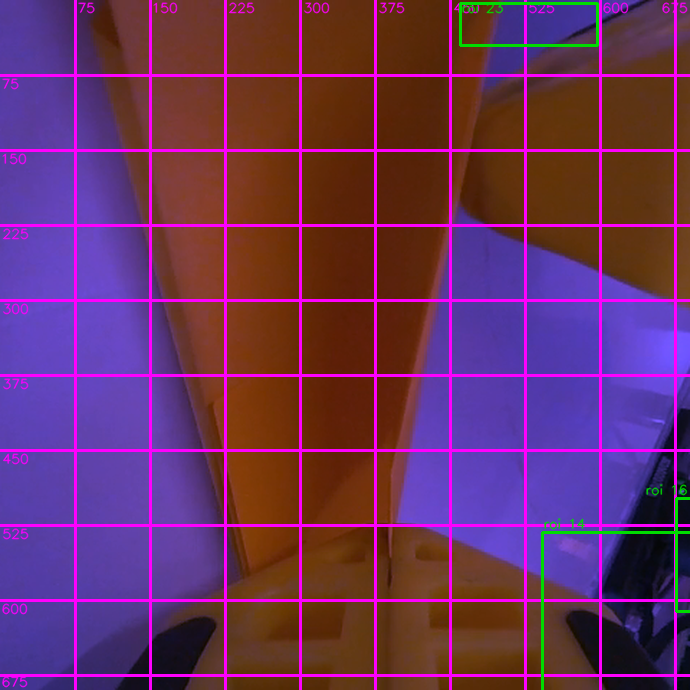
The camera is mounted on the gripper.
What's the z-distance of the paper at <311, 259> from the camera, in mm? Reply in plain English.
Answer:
It's 75 mm away.
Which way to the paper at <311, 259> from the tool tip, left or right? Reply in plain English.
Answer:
Pretty sure it's left.
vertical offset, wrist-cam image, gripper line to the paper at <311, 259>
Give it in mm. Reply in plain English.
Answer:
That's 50 mm up, gripper frame.
